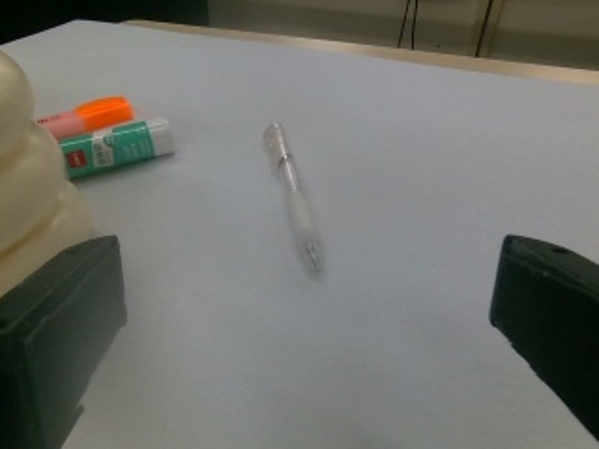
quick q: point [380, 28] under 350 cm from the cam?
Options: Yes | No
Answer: Yes
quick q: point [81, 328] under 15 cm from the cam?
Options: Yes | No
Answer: Yes
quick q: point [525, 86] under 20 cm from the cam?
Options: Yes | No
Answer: No
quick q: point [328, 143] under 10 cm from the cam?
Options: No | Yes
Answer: No
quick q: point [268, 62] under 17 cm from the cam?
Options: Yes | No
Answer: No
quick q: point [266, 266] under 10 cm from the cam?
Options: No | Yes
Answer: No
